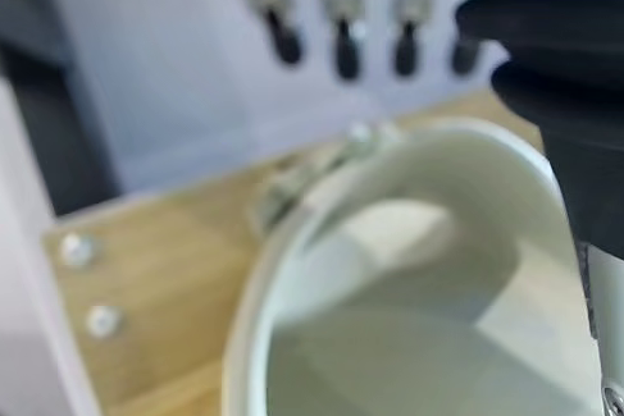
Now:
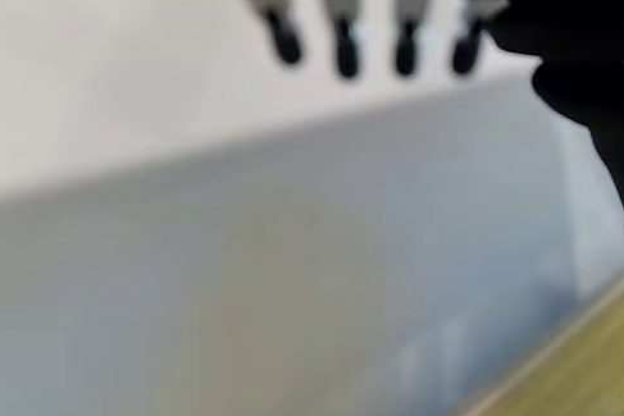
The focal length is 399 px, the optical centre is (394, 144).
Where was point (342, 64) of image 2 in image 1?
on the gripper
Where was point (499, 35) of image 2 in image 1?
on the gripper
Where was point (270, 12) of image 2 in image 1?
on the gripper
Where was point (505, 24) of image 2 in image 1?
on the gripper
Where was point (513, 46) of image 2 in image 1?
on the gripper
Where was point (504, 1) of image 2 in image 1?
on the gripper
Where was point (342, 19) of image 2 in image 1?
on the gripper
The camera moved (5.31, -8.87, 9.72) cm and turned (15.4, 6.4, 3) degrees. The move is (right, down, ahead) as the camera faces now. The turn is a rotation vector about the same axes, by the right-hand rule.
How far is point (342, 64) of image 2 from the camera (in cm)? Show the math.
Match in image 1: it moves with the camera, so can't triangulate
Estimated depth ≈ 17.8 cm
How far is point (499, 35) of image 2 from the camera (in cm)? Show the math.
Match in image 1: it moves with the camera, so can't triangulate
Estimated depth ≈ 7.4 cm
